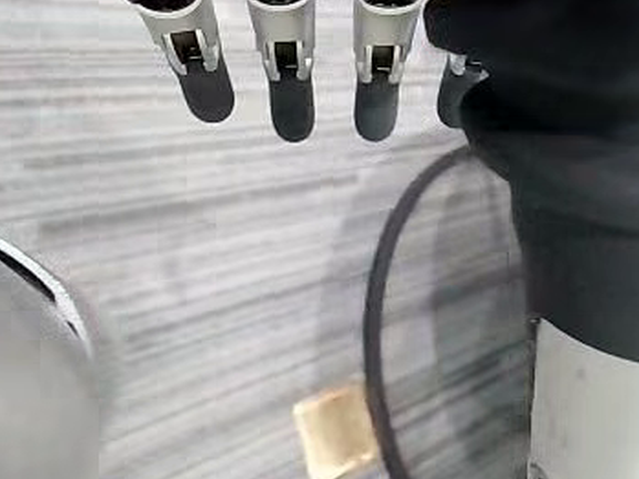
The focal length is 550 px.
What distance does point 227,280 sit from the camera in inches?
25.03

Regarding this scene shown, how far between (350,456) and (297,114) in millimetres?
568

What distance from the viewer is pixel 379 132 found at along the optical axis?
193 mm

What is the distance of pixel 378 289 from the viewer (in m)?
0.73

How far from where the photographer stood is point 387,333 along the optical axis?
2.375 feet

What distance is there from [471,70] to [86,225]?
20.28 inches

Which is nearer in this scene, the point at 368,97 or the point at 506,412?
the point at 368,97

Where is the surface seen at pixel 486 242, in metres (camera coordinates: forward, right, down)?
(0.841, 0.258, 0.005)

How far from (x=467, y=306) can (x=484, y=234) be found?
0.12 metres

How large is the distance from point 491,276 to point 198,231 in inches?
17.86

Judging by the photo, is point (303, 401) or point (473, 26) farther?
point (303, 401)

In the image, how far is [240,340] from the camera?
24.72 inches

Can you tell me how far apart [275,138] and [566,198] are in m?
0.65

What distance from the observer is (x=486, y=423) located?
77.7cm

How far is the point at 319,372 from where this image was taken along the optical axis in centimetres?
66.7

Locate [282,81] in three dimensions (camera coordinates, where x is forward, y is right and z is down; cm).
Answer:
(17.0, -1.1, -4.7)

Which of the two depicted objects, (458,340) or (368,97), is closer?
(368,97)

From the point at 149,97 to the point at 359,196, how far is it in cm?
28.5

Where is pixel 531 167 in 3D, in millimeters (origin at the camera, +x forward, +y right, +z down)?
(69, 27, -9)

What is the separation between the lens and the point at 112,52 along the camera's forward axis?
2.056 feet

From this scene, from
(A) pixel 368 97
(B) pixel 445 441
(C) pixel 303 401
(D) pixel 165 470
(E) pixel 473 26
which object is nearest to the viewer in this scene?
(E) pixel 473 26

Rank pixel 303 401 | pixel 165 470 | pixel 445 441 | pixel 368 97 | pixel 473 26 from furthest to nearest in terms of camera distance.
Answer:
pixel 445 441 → pixel 303 401 → pixel 165 470 → pixel 368 97 → pixel 473 26

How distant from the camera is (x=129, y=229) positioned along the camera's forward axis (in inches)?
23.40
